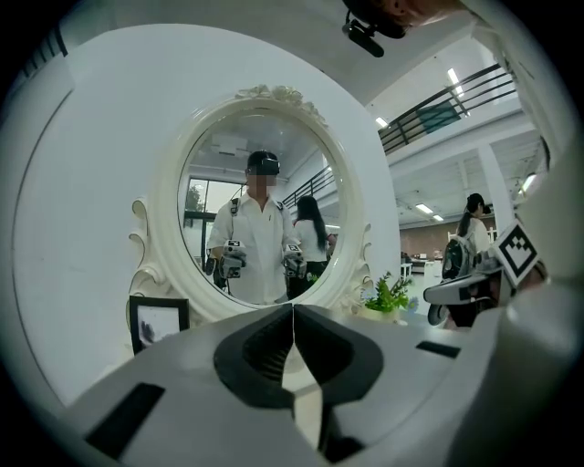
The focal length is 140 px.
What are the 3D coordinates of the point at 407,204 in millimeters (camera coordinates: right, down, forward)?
(3871, -1001, 3770)

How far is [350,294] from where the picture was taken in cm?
37.6

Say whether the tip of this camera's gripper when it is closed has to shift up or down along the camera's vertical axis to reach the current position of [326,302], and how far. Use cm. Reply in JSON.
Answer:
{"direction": "down", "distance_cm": 12.1}

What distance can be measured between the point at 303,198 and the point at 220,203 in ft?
0.751

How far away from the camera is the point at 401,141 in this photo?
217.1 centimetres

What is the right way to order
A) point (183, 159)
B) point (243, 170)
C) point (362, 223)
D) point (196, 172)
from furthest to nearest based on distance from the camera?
point (362, 223) > point (243, 170) > point (196, 172) > point (183, 159)

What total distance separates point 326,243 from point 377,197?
0.370 m

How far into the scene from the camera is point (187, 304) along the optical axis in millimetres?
195

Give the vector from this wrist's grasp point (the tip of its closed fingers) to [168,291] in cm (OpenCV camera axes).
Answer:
(-24.0, 5.4, 8.7)

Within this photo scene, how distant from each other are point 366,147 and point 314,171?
410mm

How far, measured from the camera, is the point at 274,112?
1.186 feet

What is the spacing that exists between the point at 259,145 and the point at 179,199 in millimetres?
263

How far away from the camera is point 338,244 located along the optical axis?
414 mm

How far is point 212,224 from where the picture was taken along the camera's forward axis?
28.6cm

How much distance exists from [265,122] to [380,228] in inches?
23.36

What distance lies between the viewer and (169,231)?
0.692 ft

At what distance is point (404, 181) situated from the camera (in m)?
2.485

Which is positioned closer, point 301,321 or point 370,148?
point 301,321

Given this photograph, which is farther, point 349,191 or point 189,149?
point 349,191

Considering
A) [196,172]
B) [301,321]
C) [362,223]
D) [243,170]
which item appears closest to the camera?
[301,321]

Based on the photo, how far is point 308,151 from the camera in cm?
42.2

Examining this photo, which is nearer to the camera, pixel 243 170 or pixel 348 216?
pixel 243 170

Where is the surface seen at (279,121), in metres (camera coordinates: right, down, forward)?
(-0.040, -0.373, 0.379)

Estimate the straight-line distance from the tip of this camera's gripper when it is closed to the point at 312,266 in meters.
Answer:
0.269

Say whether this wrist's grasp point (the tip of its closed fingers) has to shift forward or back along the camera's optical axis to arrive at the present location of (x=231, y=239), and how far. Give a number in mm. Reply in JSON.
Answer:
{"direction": "forward", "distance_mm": 189}

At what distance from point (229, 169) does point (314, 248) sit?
1.026 feet

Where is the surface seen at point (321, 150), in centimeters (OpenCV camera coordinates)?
(10.6, -30.2, 44.0)
